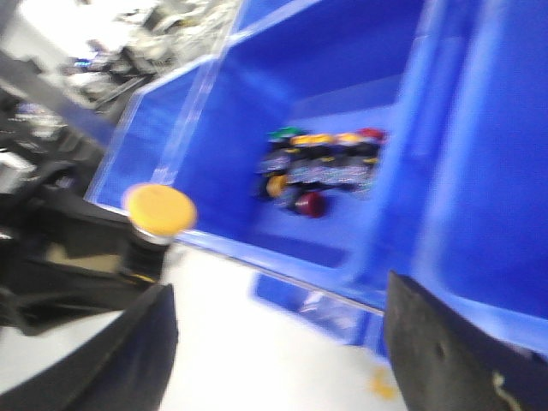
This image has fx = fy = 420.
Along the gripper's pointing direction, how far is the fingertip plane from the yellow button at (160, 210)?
About 11.9 cm.
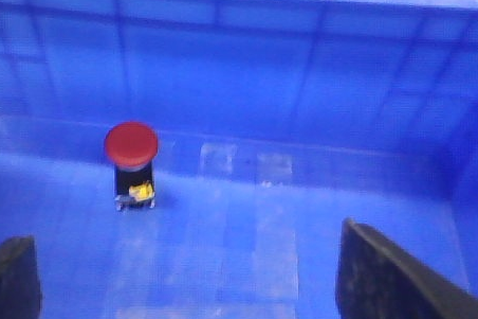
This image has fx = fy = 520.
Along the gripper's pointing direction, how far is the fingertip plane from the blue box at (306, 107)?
About 29.8 cm.
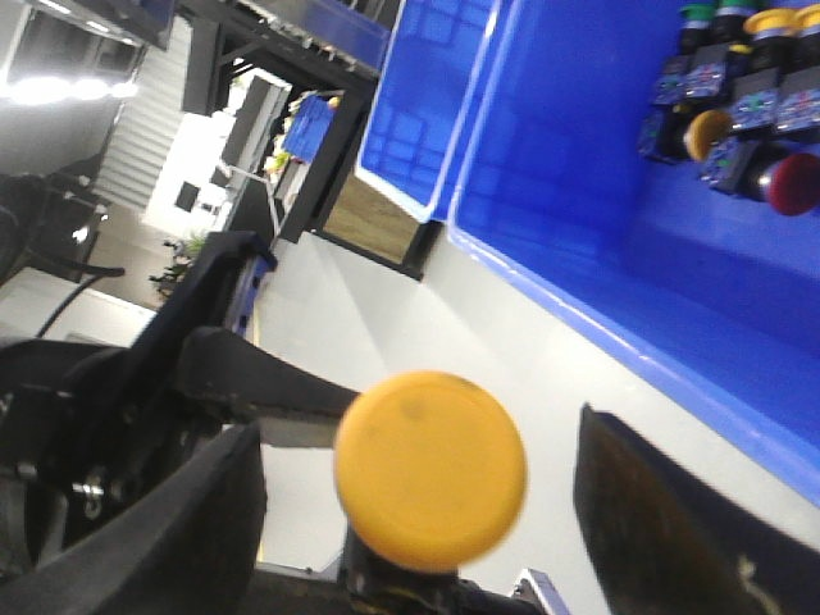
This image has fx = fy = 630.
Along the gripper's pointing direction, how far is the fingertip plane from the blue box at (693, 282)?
About 34.4 cm.
